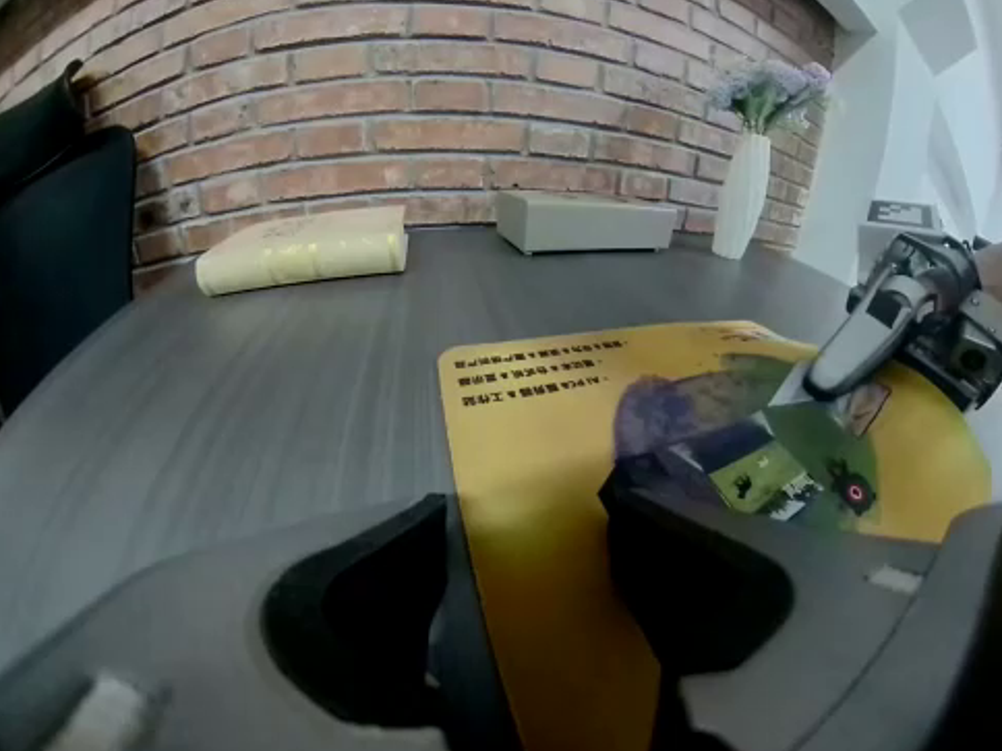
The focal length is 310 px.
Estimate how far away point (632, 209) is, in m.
0.393
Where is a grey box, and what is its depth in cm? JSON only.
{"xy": [535, 220], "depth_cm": 35.4}
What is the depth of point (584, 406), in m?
0.162
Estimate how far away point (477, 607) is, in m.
0.083
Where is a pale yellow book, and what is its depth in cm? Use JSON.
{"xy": [350, 243], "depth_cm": 27.8}
